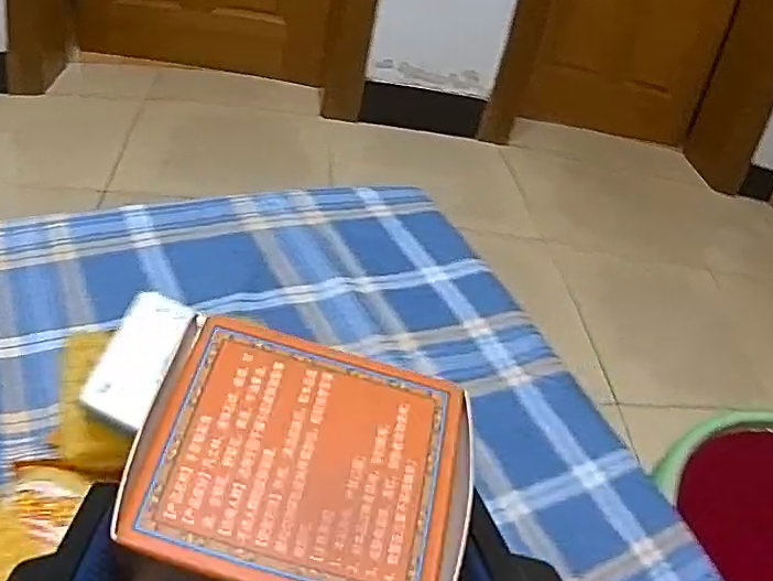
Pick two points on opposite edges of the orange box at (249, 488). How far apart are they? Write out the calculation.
Actual size ≈ 5.0 cm
Endpoints: (131, 453), (461, 552)
Size in pixels = √((461 − 131)² + (552 − 453)²) = 345 px
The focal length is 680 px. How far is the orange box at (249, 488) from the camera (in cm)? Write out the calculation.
Distance from the camera = focal length × actual size ÷ size in pixels = 680 × 5.0 ÷ 345 = 9.9 cm
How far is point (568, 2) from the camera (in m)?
1.757
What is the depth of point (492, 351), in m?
0.347
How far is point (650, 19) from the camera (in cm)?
179.1
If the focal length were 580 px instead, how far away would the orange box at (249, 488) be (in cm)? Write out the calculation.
Distance from the camera = focal length × actual size ÷ size in pixels = 580 × 5.0 ÷ 345 = 8.4 cm
